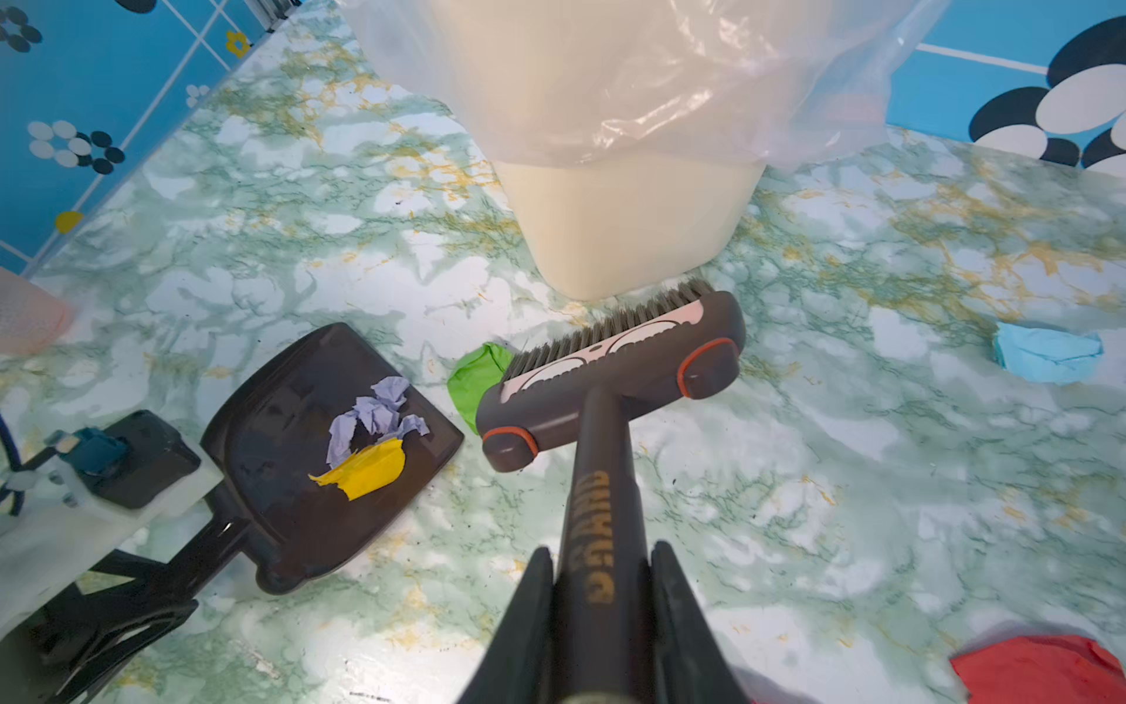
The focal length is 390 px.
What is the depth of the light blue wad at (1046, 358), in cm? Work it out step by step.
Physical size: about 3.9 cm
Edges: (1043, 382), (1050, 329)
Size in the image = sqrt((1050 - 1043)^2 + (382 - 329)^2) = 53 px
Distance = focal length * physical size / size in the image = 390 * 3.9 / 53 = 28.7 cm
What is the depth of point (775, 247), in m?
0.357
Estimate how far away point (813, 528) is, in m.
0.274
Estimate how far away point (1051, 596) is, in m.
0.251
